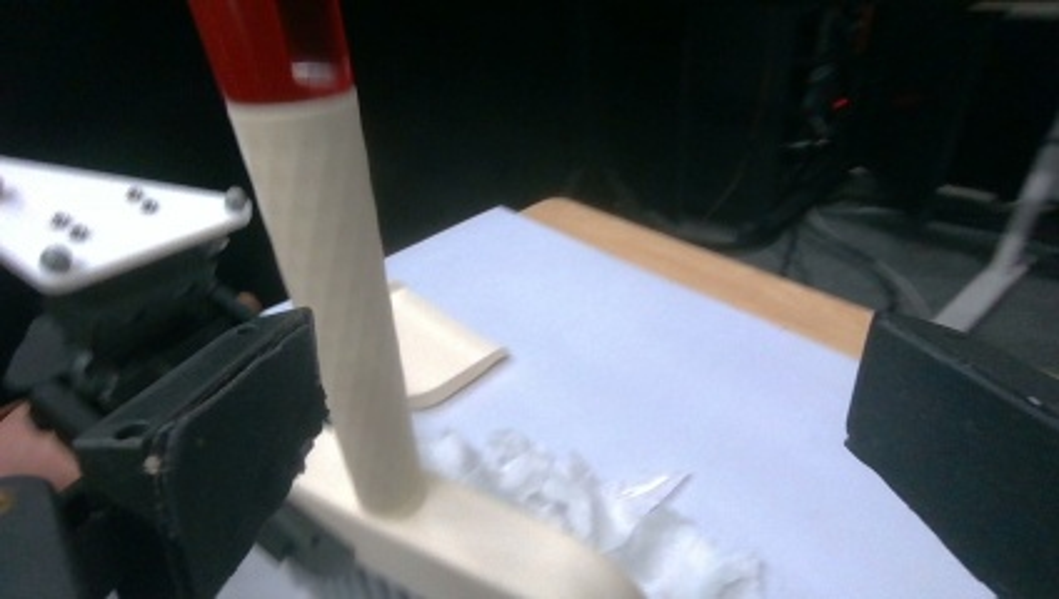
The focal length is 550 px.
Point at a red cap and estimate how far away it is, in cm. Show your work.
Position in the image: (273, 41)
Edges: (208, 51), (345, 51)
Size in the image = 345 - 208 = 137 px
Physical size ≈ 2.2 cm
Depth = focal length * physical size / size in the image = 550 * 2.2 / 137 = 8.8 cm
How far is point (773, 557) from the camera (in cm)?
30.0
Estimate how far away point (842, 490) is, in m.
0.328
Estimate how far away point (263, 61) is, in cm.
8.9
